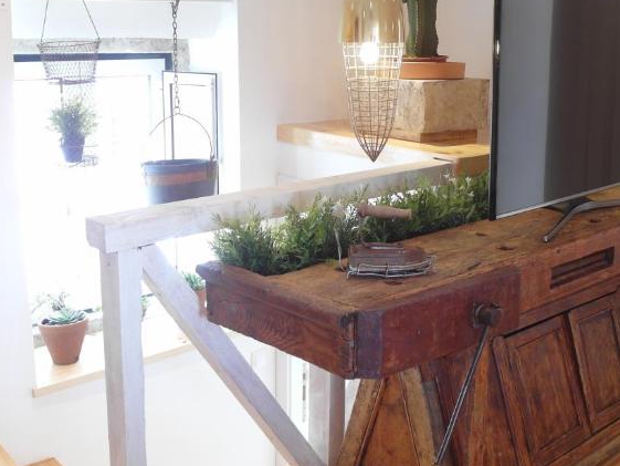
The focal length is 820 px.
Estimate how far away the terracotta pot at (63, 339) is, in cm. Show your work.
Edges: (38, 328), (88, 328)
Real size ≈ 20.9 cm
Size in pixels = 88 - 38 = 50 px
Distance from the camera = focal length × real size / size in pixels = 820 × 20.9 / 50 = 342.8 cm
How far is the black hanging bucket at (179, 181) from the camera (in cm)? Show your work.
Edges: (144, 182), (217, 174)
Real size ≈ 25.3 cm
Size in pixels = √((217 - 144)² + (182 - 174)²) = 73 px
Distance from the camera = focal length × real size / size in pixels = 820 × 25.3 / 73 = 284.2 cm
